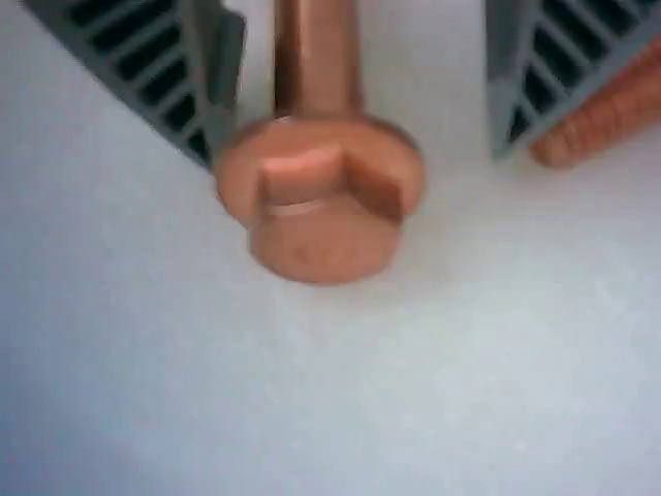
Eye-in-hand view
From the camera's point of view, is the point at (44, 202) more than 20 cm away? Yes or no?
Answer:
no
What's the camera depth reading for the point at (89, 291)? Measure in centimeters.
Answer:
I'd estimate 12.2 cm.
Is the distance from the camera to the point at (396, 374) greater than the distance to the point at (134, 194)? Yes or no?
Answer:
yes
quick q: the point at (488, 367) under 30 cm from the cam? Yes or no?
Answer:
yes
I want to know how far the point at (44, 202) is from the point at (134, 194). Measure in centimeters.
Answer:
~2.1 cm
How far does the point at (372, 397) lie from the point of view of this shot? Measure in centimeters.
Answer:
It's 14.1 cm away.
